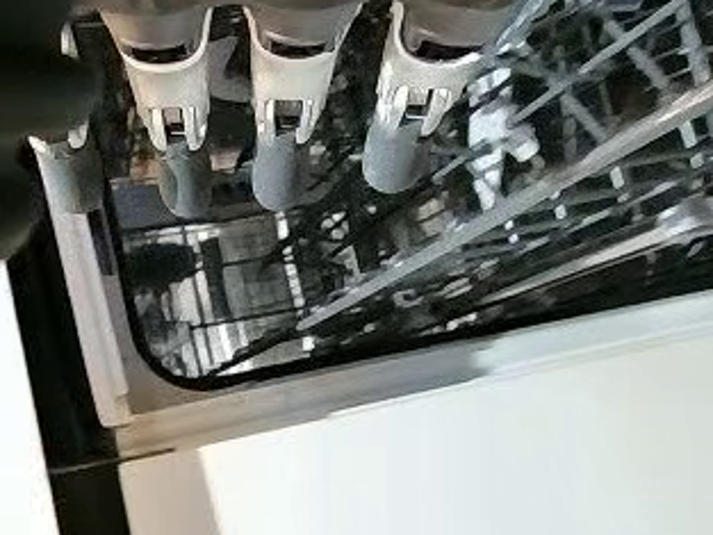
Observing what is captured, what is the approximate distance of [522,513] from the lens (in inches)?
10.87

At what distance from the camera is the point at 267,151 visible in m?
0.18

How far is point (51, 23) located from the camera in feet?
0.19

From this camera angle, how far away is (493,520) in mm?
269

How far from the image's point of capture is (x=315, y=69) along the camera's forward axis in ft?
0.54

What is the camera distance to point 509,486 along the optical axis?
0.28 meters

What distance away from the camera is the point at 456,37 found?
0.464 ft

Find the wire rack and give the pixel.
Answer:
(623, 99)
